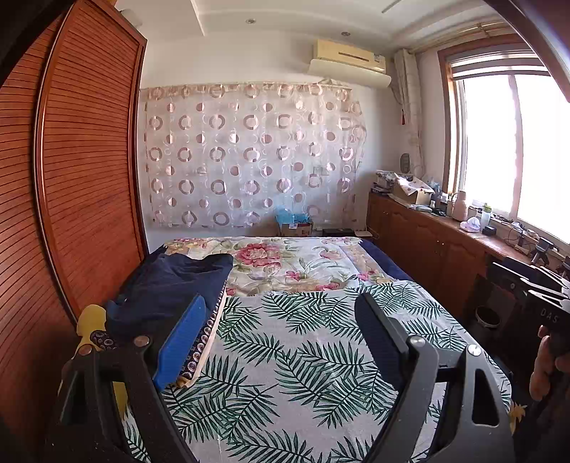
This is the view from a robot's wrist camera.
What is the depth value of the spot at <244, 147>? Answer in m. 1.939m
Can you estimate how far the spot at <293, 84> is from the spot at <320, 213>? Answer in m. 1.342m
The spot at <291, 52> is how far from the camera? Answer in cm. 169.1cm
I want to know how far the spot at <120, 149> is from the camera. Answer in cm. 82.9cm
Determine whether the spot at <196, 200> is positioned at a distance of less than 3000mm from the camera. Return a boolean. true
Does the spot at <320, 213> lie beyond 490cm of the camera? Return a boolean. false
